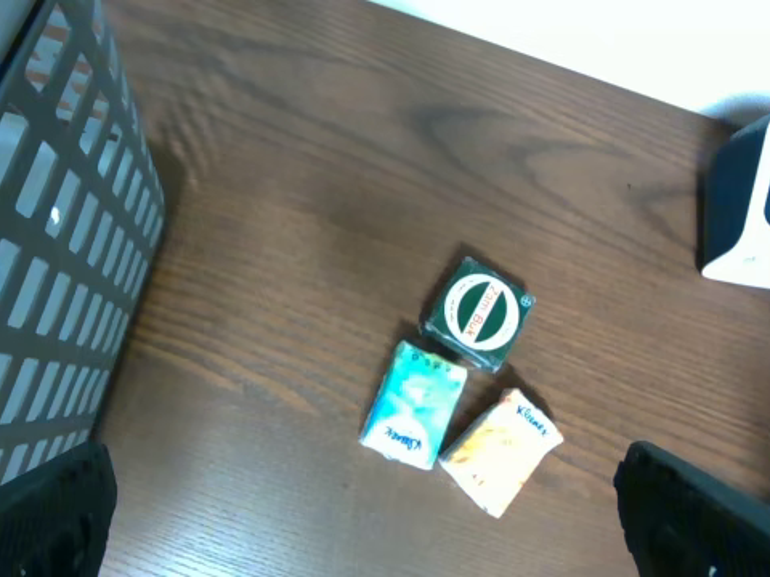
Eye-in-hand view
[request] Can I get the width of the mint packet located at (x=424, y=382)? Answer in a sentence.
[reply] Width-wise, the mint packet located at (x=424, y=382) comes in at 0.050 meters.
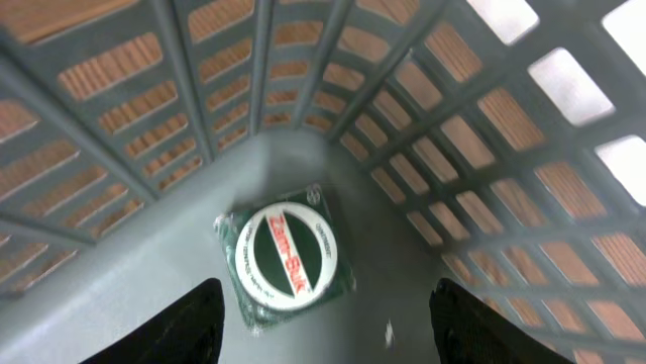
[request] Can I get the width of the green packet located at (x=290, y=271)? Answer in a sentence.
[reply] Width-wise, the green packet located at (x=290, y=271) comes in at 0.059 meters.
